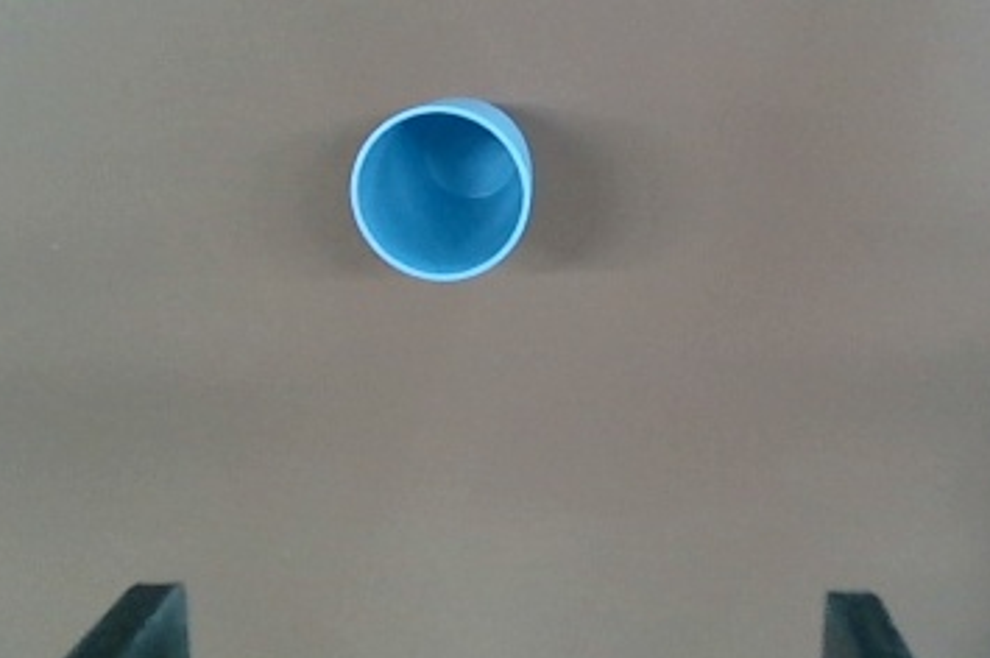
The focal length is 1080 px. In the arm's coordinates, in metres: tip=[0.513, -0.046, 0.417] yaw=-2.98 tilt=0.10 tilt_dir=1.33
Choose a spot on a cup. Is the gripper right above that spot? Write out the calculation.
Cup: at (442, 177)
Going straight down, the gripper lands at: (589, 171)
Gap right in the picture ≈ -0.079 m
Gap up in the picture ≈ -0.001 m
Picture right, in the arm's axes = (cos(yaw), sin(yaw)) = (cos(-2.98), sin(-2.98)) = (-0.987, -0.161)
Picture up, in the arm's axes = (-sin(yaw), cos(yaw)) = (0.161, -0.987)
Move = gap right * picture right + gap up * picture up = -0.079 * (-0.987, -0.161) + (-0.001) * (0.161, -0.987) = (0.078, 0.014) m
Target = tip + move = (0.513, -0.046) + (0.078, 0.014) = (0.591, -0.032) m
Distance to move = sqrt(0.078^2 + 0.014^2) = 0.079 m
Lined up (within 0.02 m)? 0.079 >= 0.02, so no
